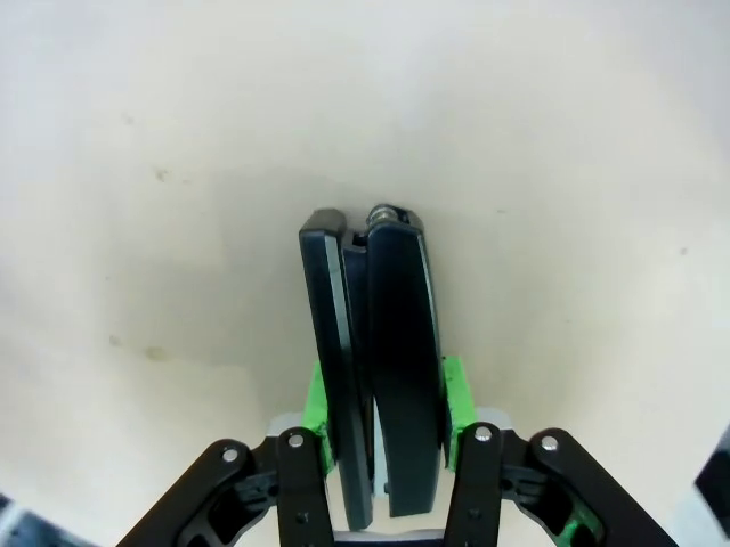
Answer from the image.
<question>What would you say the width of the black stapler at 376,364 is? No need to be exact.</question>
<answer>around 4 cm</answer>
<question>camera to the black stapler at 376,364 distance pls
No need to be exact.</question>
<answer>around 12 cm</answer>
